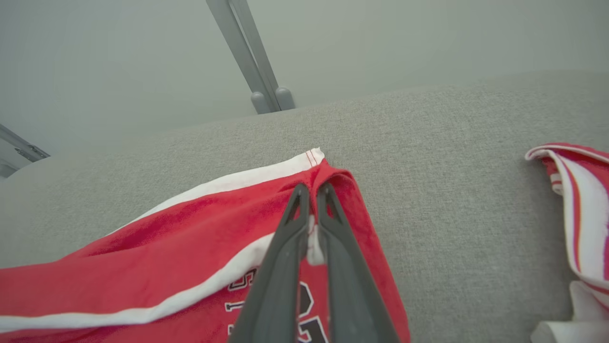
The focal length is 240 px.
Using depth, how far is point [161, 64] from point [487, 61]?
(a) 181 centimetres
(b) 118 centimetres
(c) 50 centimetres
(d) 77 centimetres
d
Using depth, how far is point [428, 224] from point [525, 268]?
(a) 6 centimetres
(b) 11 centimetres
a
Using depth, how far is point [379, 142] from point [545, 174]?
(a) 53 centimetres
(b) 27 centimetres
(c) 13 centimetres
c
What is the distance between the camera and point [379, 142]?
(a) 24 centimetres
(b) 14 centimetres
a
